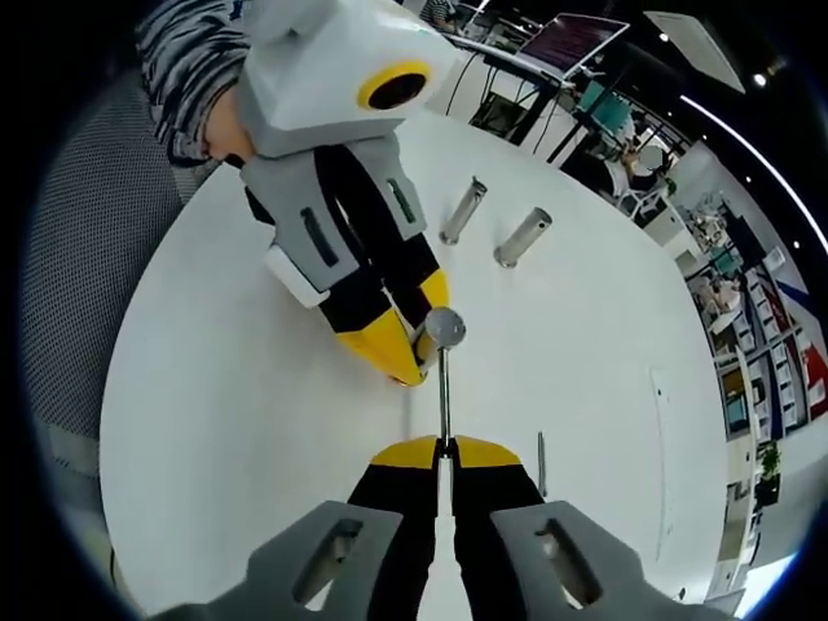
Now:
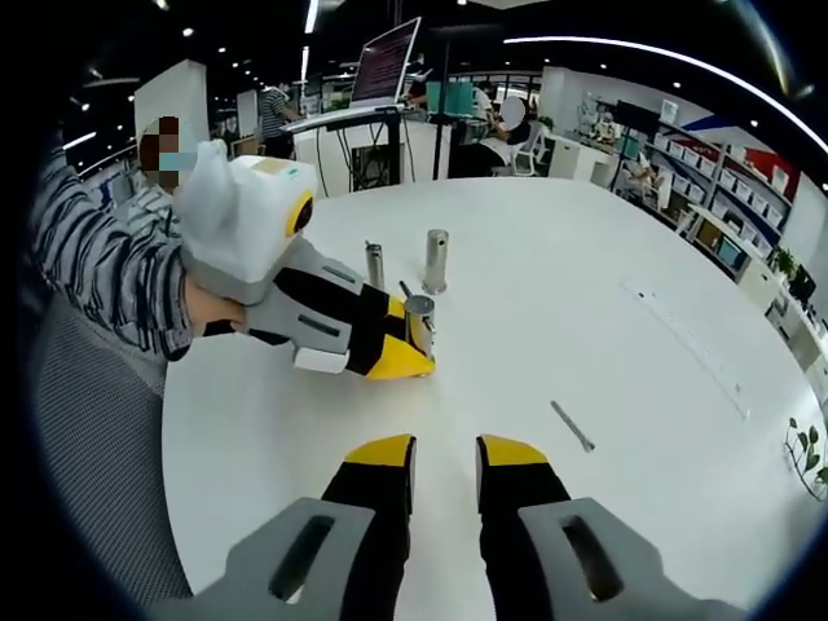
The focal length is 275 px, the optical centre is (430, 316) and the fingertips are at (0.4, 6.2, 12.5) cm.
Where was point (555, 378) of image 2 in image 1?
[551, 418]
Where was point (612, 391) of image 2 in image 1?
[588, 458]
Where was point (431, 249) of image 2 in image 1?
[527, 224]
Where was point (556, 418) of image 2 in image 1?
[534, 451]
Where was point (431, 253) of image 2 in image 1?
[525, 229]
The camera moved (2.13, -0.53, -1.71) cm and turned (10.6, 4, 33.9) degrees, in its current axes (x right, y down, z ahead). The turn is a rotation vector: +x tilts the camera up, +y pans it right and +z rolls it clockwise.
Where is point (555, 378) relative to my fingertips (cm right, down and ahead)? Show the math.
Same point in image 1: (551, 418)
Lens distortion: too large to triangulate
Depth by eye ≈ 21.2 cm
Right of the camera ≈ 10.6 cm
Down from the camera ≈ 5.2 cm
From the fingertips = (right, down, depth) - fingertips = (10.6, 5.2, 21.2) - (0.4, 6.2, 12.5) = (10.2, -1.0, 8.7) cm
Is that point where the fingertips would close? no
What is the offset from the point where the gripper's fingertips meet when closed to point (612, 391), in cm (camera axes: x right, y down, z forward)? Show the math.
Same point in image 1: (588, 458)
Lens distortion: too large to triangulate
Depth by eye ≈ 20.0 cm
Right of the camera ≈ 16.3 cm
Down from the camera ≈ 6.7 cm
From the fingertips = (right, down, depth) - fingertips = (16.3, 6.7, 20.0) - (0.4, 6.2, 12.5) = (15.9, 0.5, 7.5) cm
Is that point where the fingertips would close? no
